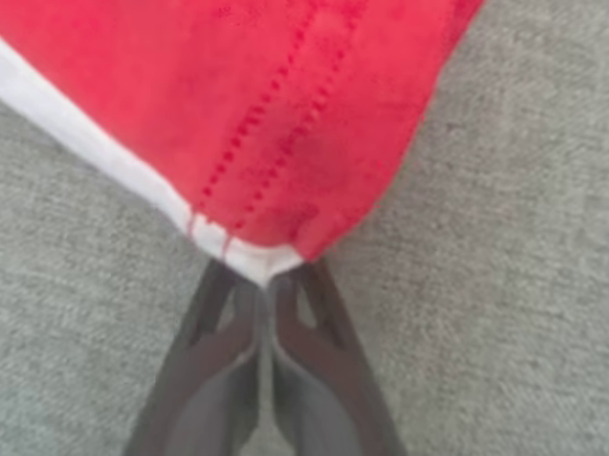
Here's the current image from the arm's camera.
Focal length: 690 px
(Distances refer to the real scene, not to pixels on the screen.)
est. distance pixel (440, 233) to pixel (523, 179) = 0.015 m
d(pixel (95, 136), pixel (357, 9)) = 0.042 m
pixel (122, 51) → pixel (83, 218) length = 0.027 m
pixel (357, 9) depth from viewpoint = 0.096 m
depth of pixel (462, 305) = 0.101 m
